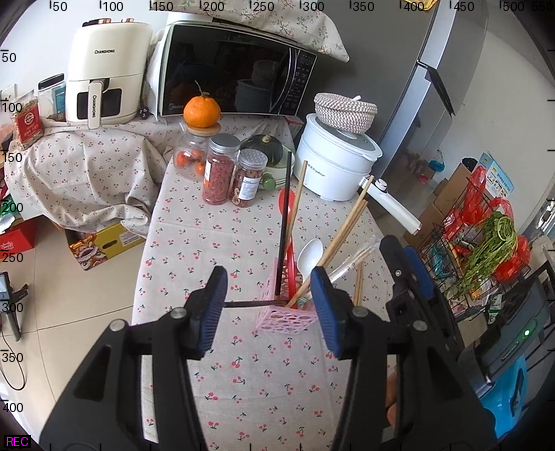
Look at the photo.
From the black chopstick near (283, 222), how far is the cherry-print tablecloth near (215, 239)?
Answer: It comes to 194 millimeters.
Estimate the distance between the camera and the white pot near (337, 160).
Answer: 482 millimeters.
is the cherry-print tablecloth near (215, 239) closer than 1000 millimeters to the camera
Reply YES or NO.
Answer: YES
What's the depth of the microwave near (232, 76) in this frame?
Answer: The camera is 461 millimeters from the microwave near (232, 76).
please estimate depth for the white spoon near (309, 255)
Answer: The camera is 270 millimeters from the white spoon near (309, 255).
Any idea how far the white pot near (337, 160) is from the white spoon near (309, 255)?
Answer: Approximately 305 millimeters.
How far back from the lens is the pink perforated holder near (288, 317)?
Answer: Depth: 250 millimeters.
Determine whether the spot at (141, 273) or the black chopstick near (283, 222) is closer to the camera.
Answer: The black chopstick near (283, 222) is in front.
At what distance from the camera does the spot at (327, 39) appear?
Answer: About 449 millimeters from the camera.
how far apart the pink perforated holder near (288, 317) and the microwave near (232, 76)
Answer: It's about 549 millimeters.
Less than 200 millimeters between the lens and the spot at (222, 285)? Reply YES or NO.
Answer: YES
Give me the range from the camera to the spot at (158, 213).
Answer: 386 millimeters or so.
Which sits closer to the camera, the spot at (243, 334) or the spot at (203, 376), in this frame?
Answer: The spot at (203, 376), it seems.
